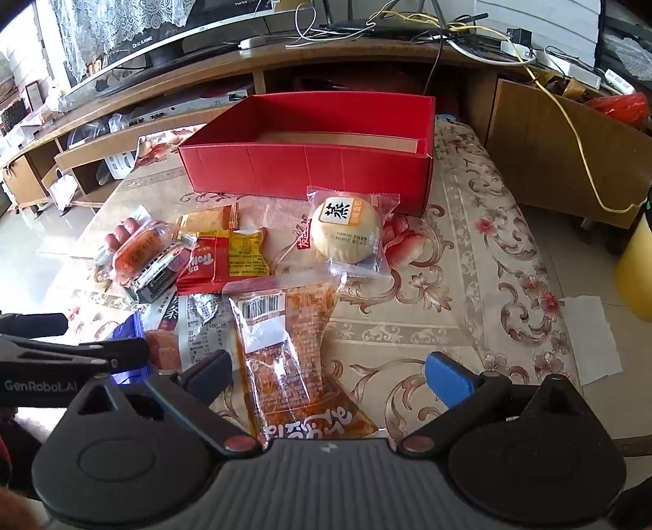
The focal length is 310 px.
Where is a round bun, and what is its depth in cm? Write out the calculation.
Pixel: (345, 234)
Edge pixels: (310, 228), (380, 231)
Size in the image = sqrt((380 - 310)**2 + (231 - 228)**2) = 70 px
Physical size ~ 5.3 cm
Depth = focal length * physical size / size in the image = 310 * 5.3 / 70 = 23.5 cm
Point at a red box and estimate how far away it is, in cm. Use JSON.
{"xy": [281, 144], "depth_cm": 26.6}
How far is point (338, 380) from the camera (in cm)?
19.6
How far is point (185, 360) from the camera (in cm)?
18.5
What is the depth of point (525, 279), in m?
0.232
